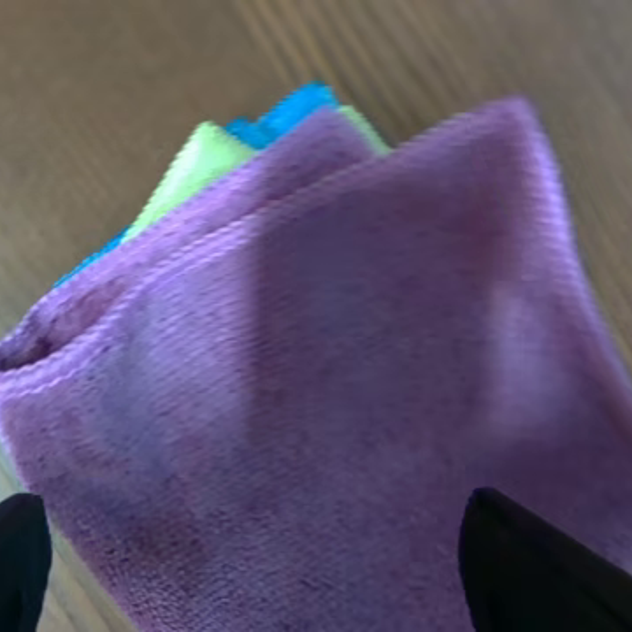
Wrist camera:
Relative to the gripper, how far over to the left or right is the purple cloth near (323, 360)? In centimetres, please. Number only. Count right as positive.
1.8
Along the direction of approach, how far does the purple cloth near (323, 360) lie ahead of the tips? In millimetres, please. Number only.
39
